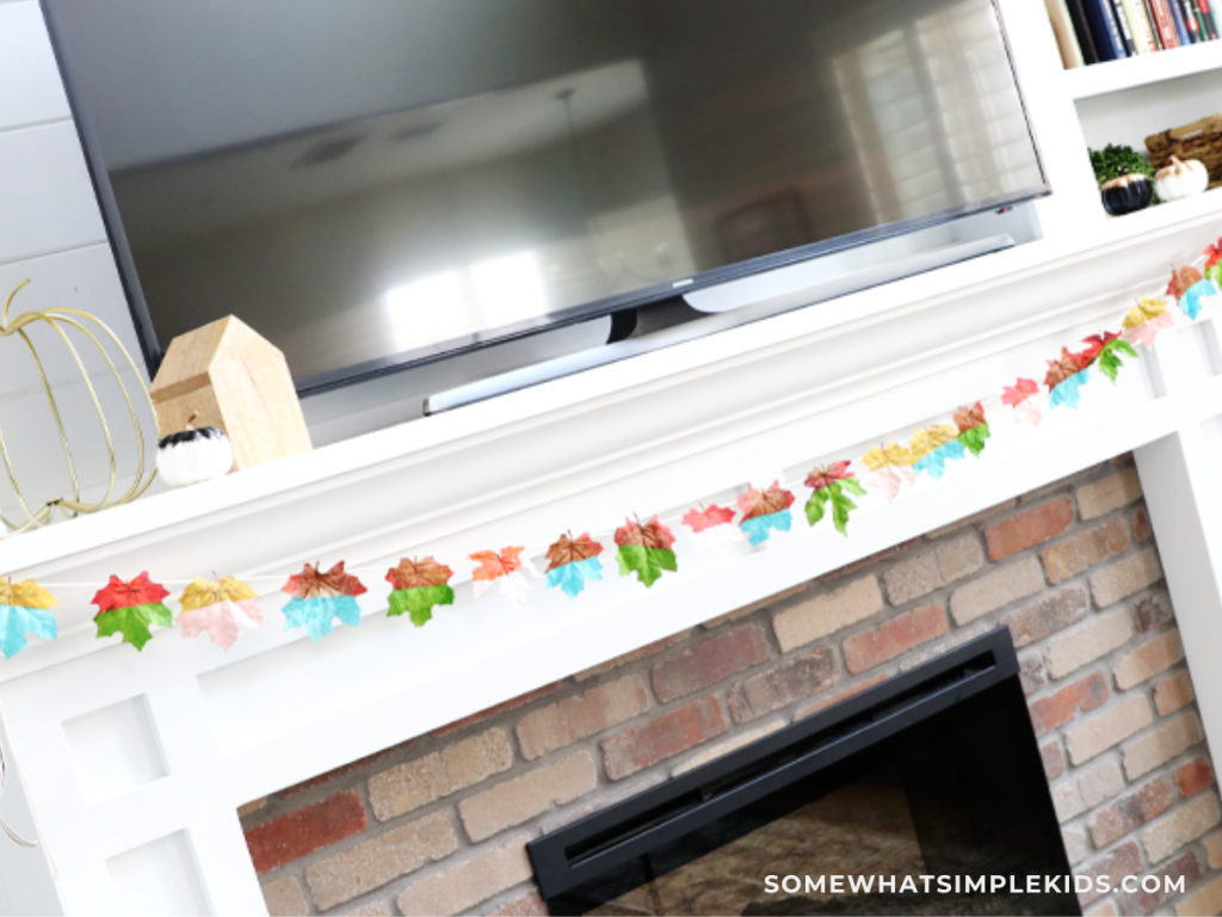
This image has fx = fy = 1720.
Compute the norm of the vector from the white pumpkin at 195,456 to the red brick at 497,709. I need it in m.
About 0.73 metres
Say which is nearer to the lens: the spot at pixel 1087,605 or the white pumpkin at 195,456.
The white pumpkin at 195,456
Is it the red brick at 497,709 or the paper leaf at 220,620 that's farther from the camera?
The red brick
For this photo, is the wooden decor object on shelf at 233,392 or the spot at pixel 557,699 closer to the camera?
The wooden decor object on shelf at 233,392
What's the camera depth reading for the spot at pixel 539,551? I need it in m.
About 2.50 metres
